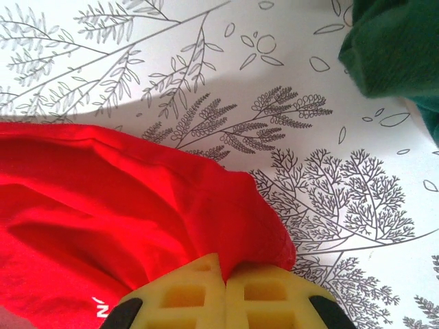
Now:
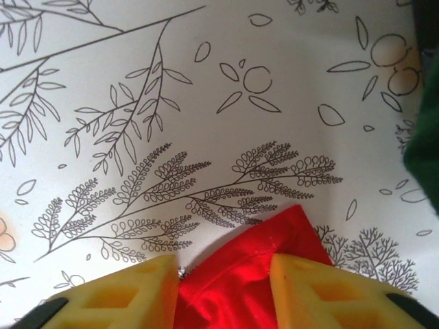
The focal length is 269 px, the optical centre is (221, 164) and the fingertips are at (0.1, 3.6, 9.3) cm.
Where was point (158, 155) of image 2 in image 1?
[201, 102]
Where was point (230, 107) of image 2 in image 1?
[249, 64]
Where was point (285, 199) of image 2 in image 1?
[291, 129]
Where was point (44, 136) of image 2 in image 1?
[129, 95]
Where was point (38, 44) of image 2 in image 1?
[129, 36]
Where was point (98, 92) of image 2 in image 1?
[163, 63]
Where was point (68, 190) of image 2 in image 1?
[142, 132]
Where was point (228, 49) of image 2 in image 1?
[246, 26]
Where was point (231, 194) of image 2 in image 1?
[251, 127]
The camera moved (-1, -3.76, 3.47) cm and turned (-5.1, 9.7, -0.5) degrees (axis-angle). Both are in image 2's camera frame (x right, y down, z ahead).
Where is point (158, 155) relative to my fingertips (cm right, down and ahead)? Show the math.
In image 1: (201, 102)
Lens distortion: small
With the camera's turn undone = (201, 102) rotated by (5.1, -9.7, 0.5) degrees = (154, 74)
Parallax in y = 74 - 155 = -81 px
Pixels from centre = 74 - 164 = -90 px
Depth = (focal length * move down - pixels from centre * move ahead) / parallax = (269 * (-3.76) - (-90) * 3.47) / (-81) = (-1011.44 - (-312.3)) / (-81) = -699.14 / (-81) = 8.6 cm
Right of the camera = (x - centre x) * depth / focal length = (158 - 221) * 8.6 / 269 = -2.0 cm
Down from the camera = (y - centre y) * depth / focal length = (155 - 164) * 8.6 / 269 = -0.3 cm
From the fingertips = (right, down, depth) - fingertips = (-2.0, -0.3, 8.6) - (0.1, 3.6, 9.3) = (-2.1, -3.9, -0.7) cm
Would closing now pinch that exact spot? no
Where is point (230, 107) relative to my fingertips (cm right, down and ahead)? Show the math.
In image 1: (249, 64)
Lens distortion: small
With the camera's turn undone = (249, 64) rotated by (5.1, -9.7, 0.5) degrees = (205, 36)
Parallax in y = 36 - 107 = -71 px
Pixels from centre = 36 - 164 = -128 px
Depth = (focal length * move down - pixels from centre * move ahead) / parallax = (269 * (-3.76) - (-128) * 3.47) / (-71) = (-1011.44 - (-444.16)) / (-71) = -567.28 / (-71) = 8.0 cm
Right of the camera = (x - centre x) * depth / focal length = (230 - 221) * 8.0 / 269 = 0.3 cm
Down from the camera = (y - centre y) * depth / focal length = (107 - 164) * 8.0 / 269 = -1.7 cm
From the fingertips = (right, down, depth) - fingertips = (0.3, -1.7, 8.0) - (0.1, 3.6, 9.3) = (0.2, -5.3, -1.3) cm
Would closing now pinch that exact spot? no
